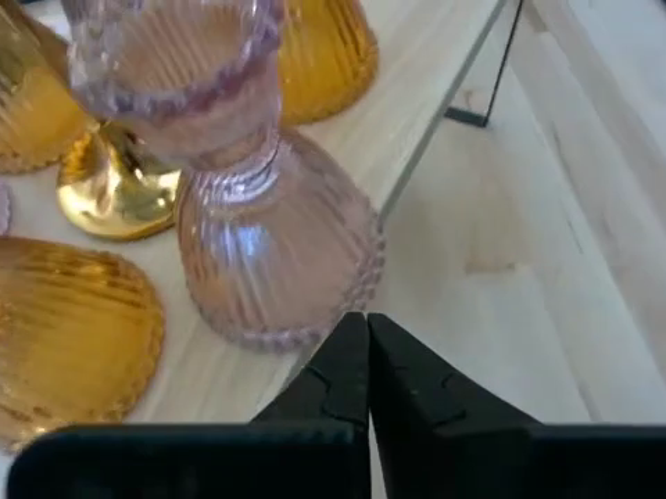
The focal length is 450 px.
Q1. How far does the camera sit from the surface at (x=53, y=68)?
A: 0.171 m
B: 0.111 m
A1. A

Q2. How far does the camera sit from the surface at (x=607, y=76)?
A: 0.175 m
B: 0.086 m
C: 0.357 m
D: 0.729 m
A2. C

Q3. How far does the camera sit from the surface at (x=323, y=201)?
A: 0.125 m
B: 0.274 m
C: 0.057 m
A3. A

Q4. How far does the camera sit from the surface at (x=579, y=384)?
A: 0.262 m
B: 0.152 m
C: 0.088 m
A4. A

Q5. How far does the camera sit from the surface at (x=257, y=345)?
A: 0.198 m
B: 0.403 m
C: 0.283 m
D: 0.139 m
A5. D

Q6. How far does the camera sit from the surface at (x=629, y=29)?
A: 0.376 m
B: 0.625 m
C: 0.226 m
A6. A

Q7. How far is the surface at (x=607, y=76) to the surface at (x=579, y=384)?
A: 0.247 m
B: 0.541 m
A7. A

